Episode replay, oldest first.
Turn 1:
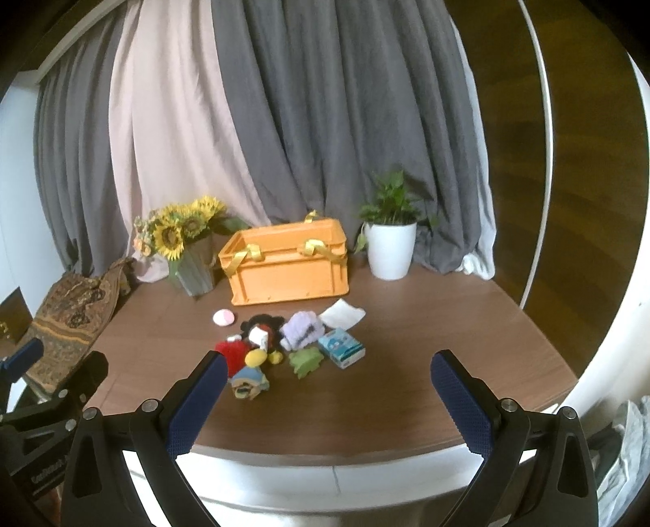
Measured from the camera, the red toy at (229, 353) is 36.8 centimeters away.
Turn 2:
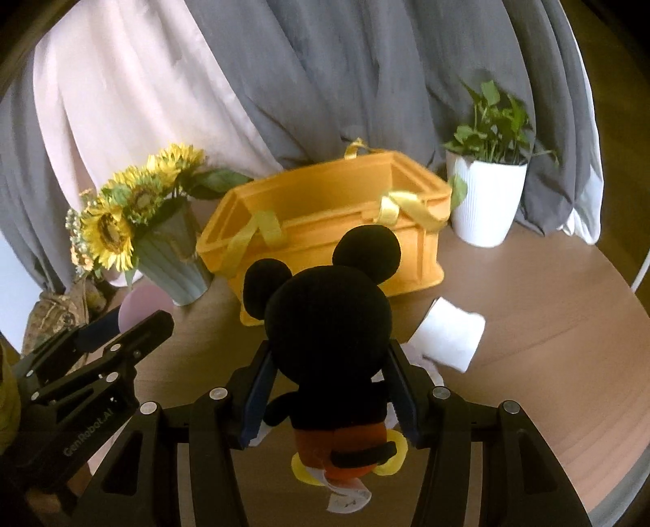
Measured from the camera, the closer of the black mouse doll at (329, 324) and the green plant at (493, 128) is the black mouse doll.
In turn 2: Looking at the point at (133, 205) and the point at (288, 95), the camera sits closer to the point at (133, 205).
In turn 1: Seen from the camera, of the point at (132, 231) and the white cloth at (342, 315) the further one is the point at (132, 231).
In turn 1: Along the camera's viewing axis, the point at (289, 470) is 27.3 centimeters out.
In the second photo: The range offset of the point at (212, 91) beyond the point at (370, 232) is 19.3 centimeters.
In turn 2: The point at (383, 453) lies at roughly 7.5 centimeters from the camera.
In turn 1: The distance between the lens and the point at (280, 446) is 28.0 centimeters.
